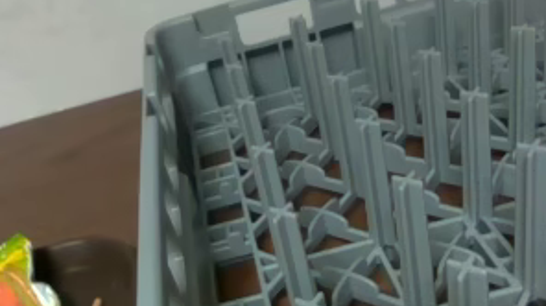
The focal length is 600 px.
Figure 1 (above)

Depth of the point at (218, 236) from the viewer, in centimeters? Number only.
37.0

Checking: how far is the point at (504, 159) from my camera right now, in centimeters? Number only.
36.1

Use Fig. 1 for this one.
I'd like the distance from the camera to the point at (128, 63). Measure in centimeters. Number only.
59.2

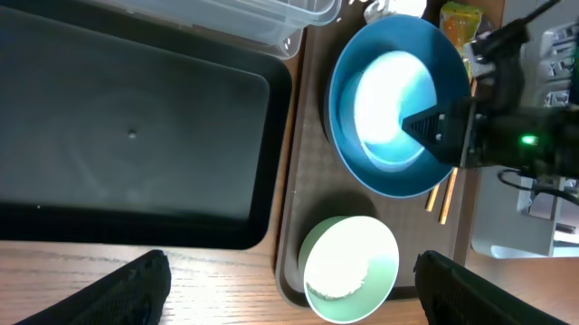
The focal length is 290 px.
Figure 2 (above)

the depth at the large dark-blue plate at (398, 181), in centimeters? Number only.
35.8

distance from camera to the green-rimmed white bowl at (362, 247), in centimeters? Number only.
35.3

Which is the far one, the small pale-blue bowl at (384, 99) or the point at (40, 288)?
small pale-blue bowl at (384, 99)

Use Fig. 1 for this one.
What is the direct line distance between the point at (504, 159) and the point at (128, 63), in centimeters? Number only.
37.4

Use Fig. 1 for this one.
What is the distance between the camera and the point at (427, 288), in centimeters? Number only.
28.1

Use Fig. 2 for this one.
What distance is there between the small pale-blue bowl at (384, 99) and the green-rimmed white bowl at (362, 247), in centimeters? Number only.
18.1

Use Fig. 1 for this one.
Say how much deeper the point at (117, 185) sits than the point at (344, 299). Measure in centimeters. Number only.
15.9

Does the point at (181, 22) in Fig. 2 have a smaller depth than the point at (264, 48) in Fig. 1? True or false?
true

